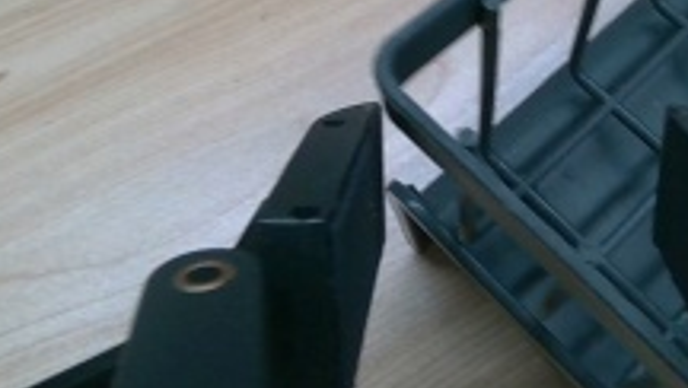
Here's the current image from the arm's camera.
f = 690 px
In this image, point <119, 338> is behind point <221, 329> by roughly 12.3 cm.
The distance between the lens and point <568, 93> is 19.1 cm.
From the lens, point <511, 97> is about 19.4 cm away.
